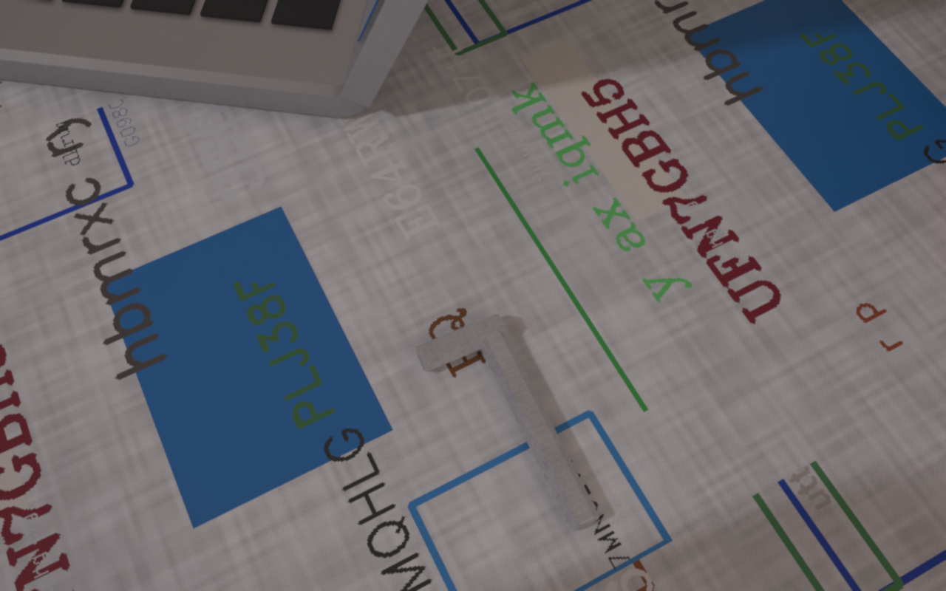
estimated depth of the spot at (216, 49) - 0.225 m.
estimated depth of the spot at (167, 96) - 0.230 m.
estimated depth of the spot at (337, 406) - 0.193 m.
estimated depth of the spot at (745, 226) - 0.212 m.
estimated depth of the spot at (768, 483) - 0.184 m.
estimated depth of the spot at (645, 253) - 0.209 m.
